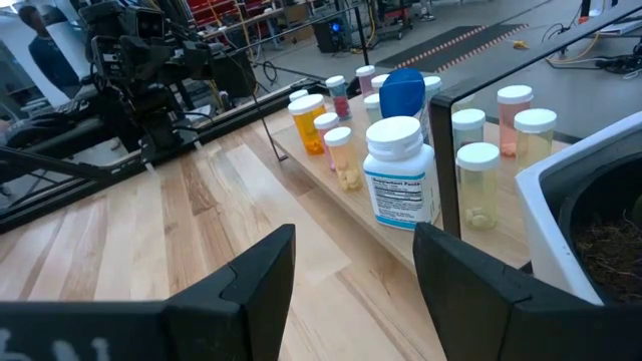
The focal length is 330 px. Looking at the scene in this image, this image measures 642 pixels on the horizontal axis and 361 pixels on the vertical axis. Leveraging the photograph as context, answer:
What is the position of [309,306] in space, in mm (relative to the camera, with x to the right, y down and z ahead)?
(-13, 108, 283)

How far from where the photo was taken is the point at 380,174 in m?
0.240

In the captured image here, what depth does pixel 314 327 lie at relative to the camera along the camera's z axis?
0.865 ft

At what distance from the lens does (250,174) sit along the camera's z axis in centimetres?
53.2

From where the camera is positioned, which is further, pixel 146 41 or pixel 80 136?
pixel 80 136

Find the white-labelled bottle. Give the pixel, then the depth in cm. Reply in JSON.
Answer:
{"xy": [398, 171], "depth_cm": 23.1}

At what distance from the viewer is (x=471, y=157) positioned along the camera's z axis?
215 millimetres

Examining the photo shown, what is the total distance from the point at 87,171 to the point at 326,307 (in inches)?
24.04

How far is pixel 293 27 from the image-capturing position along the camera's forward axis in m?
5.701

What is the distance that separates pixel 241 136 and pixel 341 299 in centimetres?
50.1

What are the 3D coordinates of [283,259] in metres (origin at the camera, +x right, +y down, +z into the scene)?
(-0.011, 0.020, 0.086)

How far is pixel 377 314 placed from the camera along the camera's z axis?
0.847 ft

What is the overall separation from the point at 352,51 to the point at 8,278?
205.34 inches

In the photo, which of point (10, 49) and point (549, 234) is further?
point (10, 49)

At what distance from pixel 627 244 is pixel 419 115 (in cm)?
16.5

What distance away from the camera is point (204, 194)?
20.47 inches

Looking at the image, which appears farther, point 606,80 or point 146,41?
point 606,80

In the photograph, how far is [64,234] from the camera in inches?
21.31
